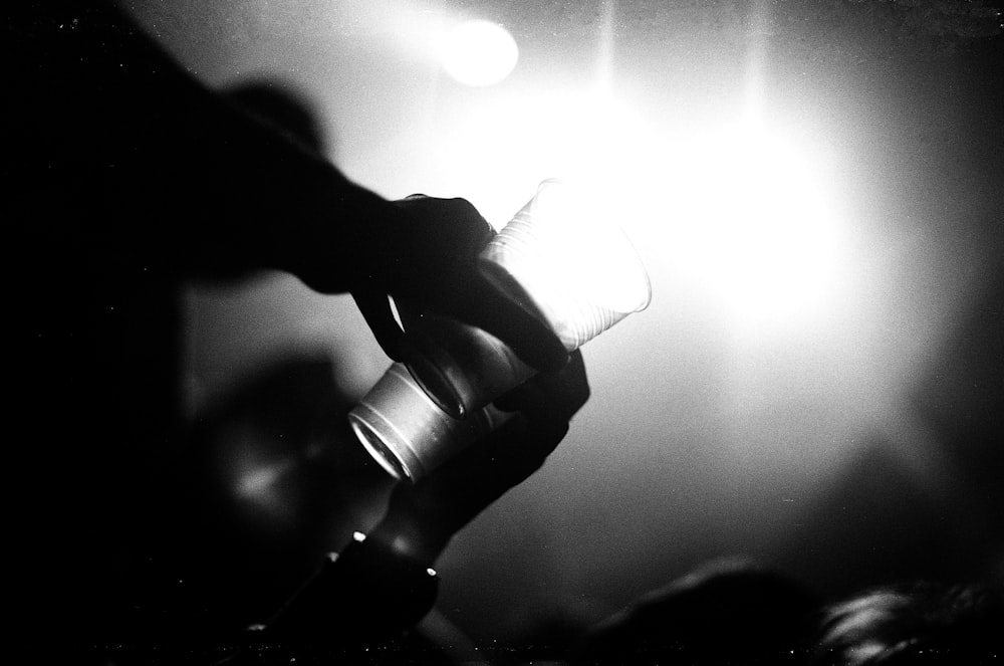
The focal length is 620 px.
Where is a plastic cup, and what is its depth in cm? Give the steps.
Location: (537, 278)
Endpoints: (425, 389), (615, 214)
Apparent span = sqrt((615 - 425)^2 + (389 - 214)^2) = 258 px
Actual span: about 12.0 cm
Distance = focal length * actual span / apparent span = 620 * 12.0 / 258 = 28.8 cm
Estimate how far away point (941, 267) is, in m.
0.35
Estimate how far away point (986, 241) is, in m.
0.35
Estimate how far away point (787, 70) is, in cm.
34.8
